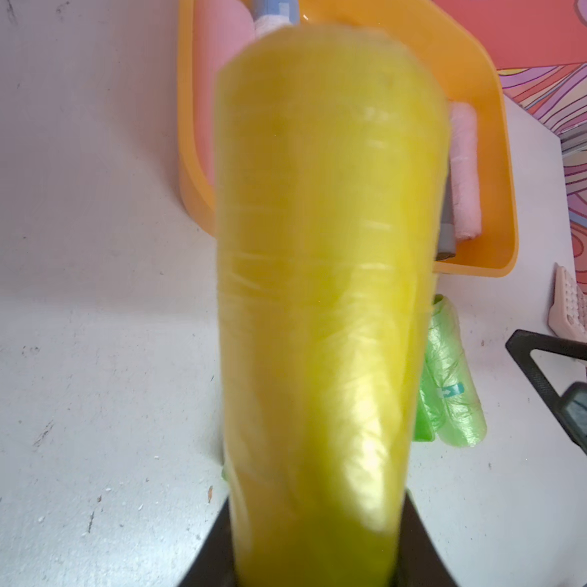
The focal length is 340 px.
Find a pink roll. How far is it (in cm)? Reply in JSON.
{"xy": [466, 189], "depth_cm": 36.7}
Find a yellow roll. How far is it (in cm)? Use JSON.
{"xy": [332, 133], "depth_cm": 4.9}
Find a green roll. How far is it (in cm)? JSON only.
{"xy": [449, 404], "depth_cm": 32.0}
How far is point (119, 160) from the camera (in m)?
0.223
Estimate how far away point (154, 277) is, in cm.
22.6
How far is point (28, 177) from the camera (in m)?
0.196
